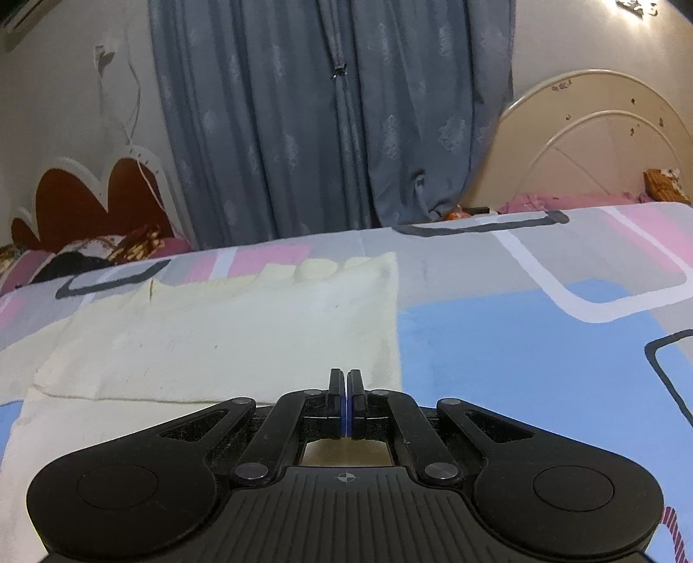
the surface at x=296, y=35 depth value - 85.5 cm
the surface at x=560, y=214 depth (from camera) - 38.5 cm
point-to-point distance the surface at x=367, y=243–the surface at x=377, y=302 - 12.2 cm
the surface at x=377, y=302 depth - 27.6 cm
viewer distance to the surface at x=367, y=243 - 37.6 cm
